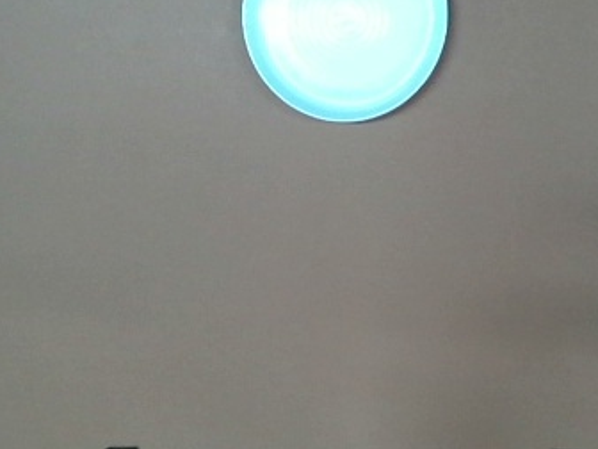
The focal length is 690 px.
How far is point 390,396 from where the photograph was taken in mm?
691

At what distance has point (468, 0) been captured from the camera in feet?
1.973

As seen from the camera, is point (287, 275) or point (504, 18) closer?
point (504, 18)

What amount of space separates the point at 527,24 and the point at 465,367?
1.088 ft

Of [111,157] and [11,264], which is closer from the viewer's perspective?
[111,157]

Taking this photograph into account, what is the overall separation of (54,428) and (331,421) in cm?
30.6

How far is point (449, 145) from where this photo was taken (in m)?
0.630

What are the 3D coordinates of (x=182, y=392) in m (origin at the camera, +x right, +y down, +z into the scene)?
(-0.119, 0.176, 0.740)

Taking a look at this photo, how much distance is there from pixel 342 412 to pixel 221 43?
38.2 cm

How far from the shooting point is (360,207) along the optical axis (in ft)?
2.165

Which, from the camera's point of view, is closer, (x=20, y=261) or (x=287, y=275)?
(x=287, y=275)

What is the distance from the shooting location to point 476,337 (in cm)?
66.0

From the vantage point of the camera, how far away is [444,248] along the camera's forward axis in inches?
25.59

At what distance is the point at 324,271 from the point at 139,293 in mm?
194

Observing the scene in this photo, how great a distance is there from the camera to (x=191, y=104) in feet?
2.219

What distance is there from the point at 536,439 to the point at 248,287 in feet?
1.073

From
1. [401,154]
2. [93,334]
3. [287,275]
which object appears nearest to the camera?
[401,154]

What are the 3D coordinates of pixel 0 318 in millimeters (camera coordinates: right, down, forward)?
(-310, 99, 768)

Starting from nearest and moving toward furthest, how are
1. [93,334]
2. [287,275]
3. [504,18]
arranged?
[504,18] < [287,275] < [93,334]

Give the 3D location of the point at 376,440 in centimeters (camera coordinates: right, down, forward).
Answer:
(8.1, 22.3, 70.4)

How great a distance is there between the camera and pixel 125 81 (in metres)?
0.686

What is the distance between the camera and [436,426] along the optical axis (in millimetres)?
687
